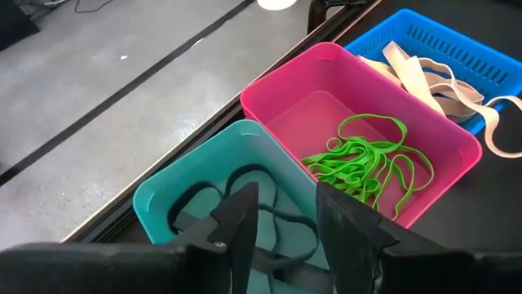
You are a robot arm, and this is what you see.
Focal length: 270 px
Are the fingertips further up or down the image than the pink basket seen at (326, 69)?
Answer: The fingertips are further down in the image.
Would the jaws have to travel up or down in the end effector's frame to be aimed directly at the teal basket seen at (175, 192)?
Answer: The gripper should go down.
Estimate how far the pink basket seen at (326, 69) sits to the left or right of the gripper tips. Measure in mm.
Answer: 62 millimeters to the right.
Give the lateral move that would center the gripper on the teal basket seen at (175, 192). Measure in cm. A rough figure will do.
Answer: Maybe 9 centimeters to the left.
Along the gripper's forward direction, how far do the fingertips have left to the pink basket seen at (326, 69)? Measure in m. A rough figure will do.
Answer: Still 0.22 meters.
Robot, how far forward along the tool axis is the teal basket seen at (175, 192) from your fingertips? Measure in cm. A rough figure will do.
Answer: 12 centimeters along the approach axis.
